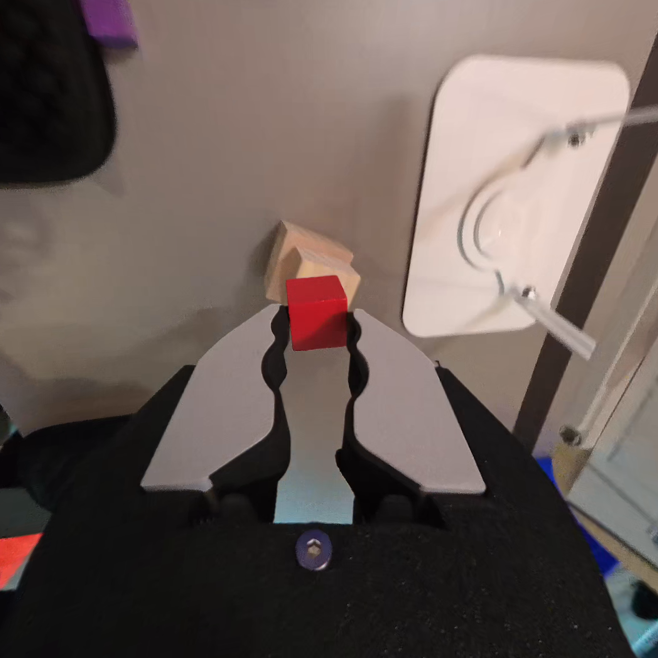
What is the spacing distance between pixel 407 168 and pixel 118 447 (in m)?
0.27

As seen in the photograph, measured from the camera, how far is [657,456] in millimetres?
166

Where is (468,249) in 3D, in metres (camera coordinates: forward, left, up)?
(0.290, -0.126, 0.072)

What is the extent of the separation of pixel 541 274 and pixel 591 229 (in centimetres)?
6.0

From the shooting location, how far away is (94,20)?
16.6 cm

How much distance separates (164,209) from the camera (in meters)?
0.23

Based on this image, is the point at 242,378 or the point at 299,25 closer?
the point at 242,378

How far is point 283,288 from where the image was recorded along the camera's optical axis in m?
0.22

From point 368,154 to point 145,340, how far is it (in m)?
0.24

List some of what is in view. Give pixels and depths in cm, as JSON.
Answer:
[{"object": "red cube", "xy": [317, 313], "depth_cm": 13.0}, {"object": "purple block", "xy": [107, 16], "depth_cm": 16.6}]

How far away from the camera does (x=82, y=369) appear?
27.1 centimetres

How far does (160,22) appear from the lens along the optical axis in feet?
0.61

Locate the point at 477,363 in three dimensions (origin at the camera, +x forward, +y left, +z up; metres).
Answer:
(0.370, -0.172, -0.041)

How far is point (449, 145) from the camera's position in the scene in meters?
0.25

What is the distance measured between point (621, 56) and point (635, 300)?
236mm

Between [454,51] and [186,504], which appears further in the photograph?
[454,51]

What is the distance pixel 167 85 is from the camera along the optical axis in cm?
19.9
